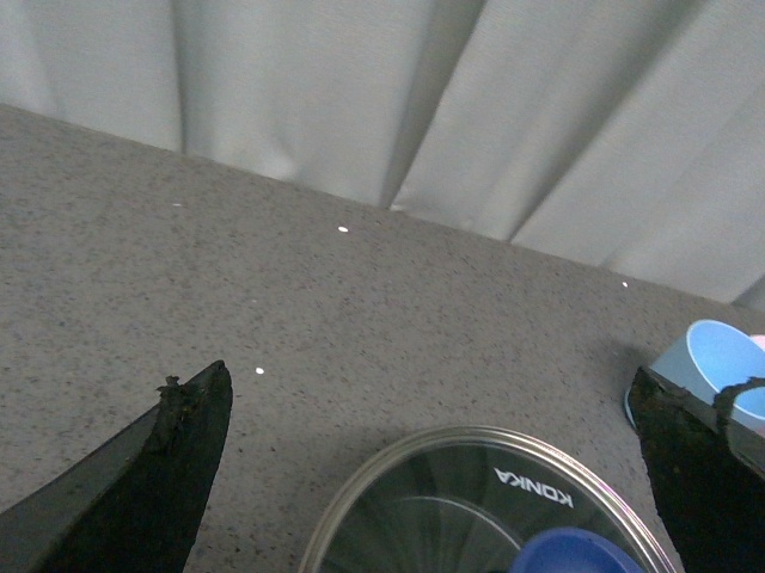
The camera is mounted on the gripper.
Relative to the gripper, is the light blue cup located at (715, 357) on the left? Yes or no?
no
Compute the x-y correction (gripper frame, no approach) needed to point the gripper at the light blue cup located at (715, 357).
It's 0.233 m right and 0.145 m down.
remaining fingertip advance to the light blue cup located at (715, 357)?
0.196 m ahead.
